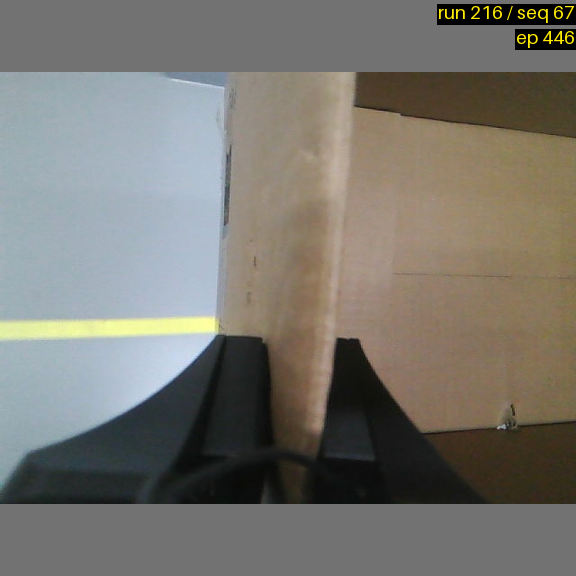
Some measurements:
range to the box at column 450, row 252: 14.5 in
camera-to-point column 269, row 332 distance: 3.9 in
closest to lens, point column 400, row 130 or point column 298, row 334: point column 298, row 334
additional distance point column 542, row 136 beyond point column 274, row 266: 11.6 in
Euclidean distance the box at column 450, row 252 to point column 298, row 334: 12.7 in
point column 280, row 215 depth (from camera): 3.8 in
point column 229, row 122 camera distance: 11.2 in
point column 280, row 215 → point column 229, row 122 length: 8.2 in
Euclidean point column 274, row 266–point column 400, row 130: 11.7 in
